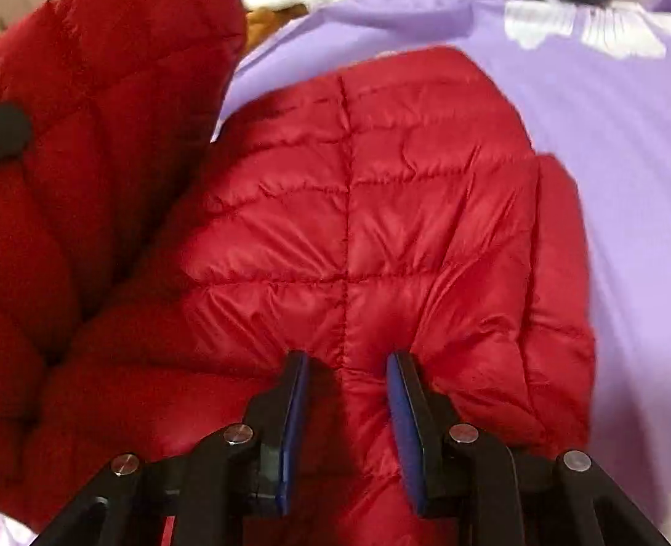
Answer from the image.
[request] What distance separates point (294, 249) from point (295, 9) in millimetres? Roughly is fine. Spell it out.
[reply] Three hundred ninety-seven millimetres.
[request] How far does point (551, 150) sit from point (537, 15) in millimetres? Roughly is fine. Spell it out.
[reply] Two hundred thirty-three millimetres.
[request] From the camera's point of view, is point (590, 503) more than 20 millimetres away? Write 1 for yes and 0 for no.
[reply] 1
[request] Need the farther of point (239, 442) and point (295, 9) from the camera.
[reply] Point (295, 9).
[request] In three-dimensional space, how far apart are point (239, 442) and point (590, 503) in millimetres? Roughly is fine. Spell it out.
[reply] Seventy-four millimetres.
